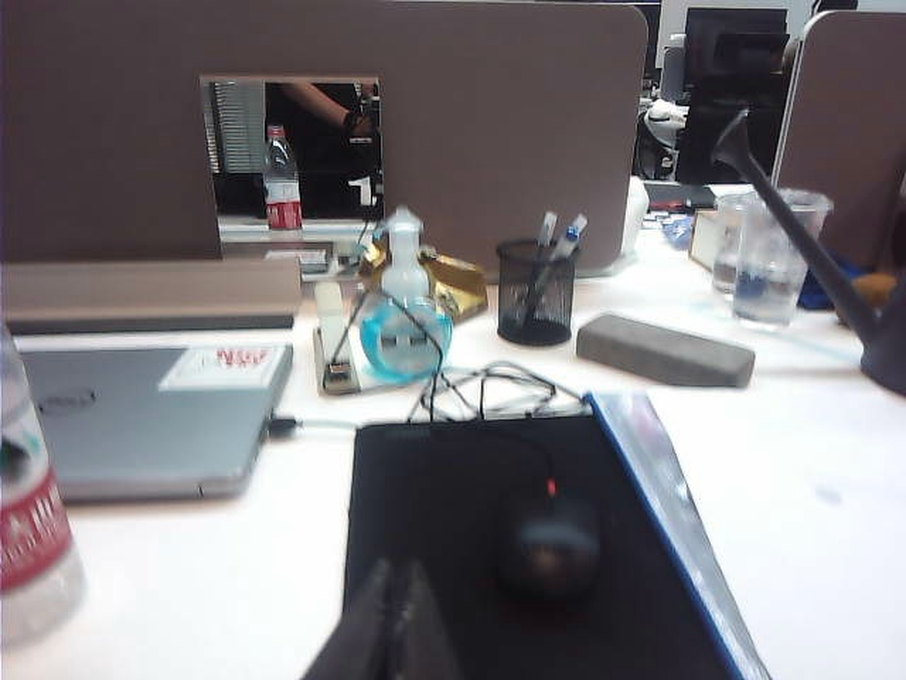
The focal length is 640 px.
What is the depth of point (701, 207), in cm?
118.0
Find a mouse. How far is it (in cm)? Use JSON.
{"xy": [548, 531], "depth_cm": 37.3}
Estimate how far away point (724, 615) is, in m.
0.345
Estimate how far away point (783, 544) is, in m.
0.401
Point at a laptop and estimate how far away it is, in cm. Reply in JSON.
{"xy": [162, 421], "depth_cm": 50.2}
